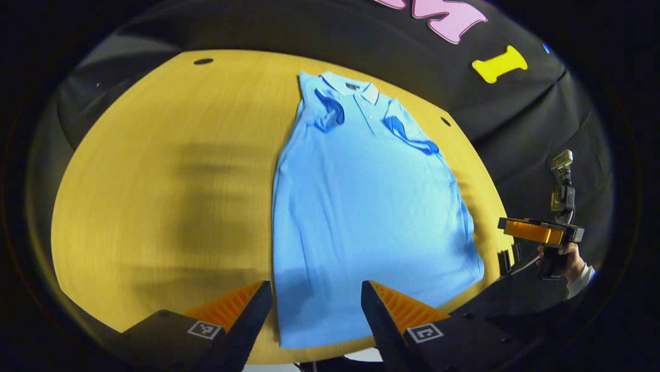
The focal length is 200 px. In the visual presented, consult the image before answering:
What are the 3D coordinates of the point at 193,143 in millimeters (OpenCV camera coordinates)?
(-175, -66, 206)

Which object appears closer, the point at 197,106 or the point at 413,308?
the point at 413,308

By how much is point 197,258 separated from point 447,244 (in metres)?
0.35

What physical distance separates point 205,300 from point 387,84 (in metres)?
0.80

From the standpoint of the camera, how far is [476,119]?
2.386 ft

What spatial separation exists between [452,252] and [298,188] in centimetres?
27.7

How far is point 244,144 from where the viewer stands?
23.6cm

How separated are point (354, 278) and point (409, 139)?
335mm

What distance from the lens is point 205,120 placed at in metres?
0.23

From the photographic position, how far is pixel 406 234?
253 mm

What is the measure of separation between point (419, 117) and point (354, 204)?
47.0 cm

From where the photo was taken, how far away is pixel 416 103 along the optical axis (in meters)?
0.62

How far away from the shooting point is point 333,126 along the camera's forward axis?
0.30 m

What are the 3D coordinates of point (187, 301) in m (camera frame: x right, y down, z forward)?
(-0.130, 0.116, 0.112)

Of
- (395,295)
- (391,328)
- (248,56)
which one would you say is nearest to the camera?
(391,328)

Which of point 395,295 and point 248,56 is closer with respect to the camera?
point 395,295

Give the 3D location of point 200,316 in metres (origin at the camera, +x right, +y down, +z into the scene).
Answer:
(-0.069, 0.077, 0.064)

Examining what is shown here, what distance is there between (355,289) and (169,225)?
0.687 ft

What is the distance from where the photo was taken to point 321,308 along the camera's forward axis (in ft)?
0.52

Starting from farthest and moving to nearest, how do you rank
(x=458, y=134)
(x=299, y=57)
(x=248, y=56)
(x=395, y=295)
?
(x=458, y=134)
(x=299, y=57)
(x=248, y=56)
(x=395, y=295)

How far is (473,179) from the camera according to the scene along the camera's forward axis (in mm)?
478

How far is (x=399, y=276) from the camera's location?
0.21 meters

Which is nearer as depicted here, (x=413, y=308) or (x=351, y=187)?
(x=413, y=308)
